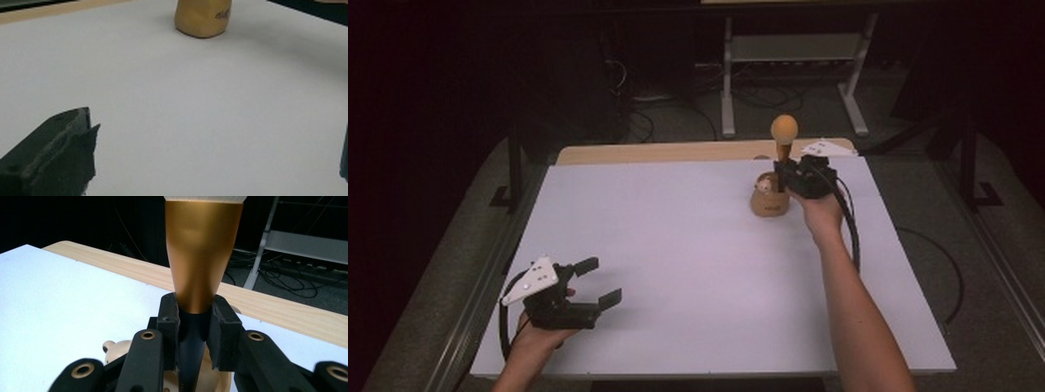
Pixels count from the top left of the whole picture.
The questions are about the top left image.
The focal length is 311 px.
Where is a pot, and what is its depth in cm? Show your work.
Location: (205, 3)
Opposite edges: (179, 0), (229, 9)
Apparent size = √((229 - 179)² + (9 - 0)²) = 51 px
Real size ≈ 7.1 cm
Distance = focal length × real size / apparent size = 311 × 7.1 / 51 = 43.3 cm
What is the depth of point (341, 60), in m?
0.439
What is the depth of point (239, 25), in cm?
50.3
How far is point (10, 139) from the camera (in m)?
0.230
